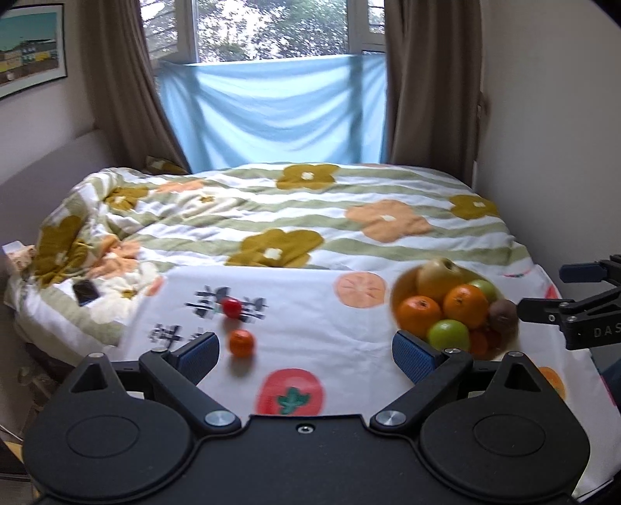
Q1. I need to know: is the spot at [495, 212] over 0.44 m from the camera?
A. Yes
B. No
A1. A. Yes

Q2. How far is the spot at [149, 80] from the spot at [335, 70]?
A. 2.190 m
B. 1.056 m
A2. B. 1.056 m

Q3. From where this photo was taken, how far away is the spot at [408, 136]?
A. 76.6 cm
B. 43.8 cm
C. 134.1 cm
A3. C. 134.1 cm

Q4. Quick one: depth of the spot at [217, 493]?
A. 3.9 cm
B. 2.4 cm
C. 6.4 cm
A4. A. 3.9 cm

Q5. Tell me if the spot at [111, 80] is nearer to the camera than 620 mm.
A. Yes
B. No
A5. B. No

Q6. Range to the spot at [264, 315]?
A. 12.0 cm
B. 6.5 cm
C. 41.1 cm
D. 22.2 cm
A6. C. 41.1 cm

